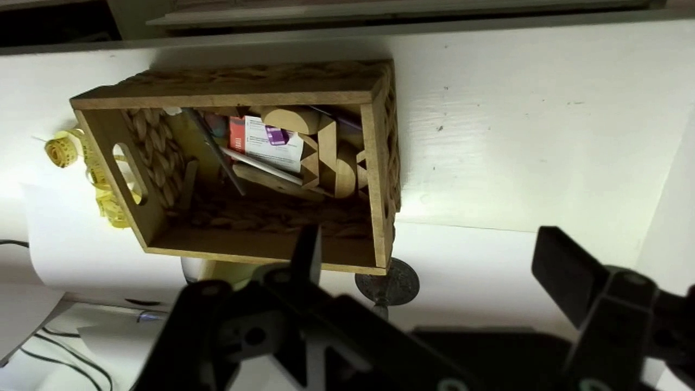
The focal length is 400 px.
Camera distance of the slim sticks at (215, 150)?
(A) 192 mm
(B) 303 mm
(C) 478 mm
C
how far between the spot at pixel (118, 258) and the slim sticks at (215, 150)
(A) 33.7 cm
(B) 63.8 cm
A
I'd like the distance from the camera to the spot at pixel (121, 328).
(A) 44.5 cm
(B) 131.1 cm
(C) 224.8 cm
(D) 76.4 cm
D
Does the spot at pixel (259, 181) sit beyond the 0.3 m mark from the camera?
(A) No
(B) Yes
B
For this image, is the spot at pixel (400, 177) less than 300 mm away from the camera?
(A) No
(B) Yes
A
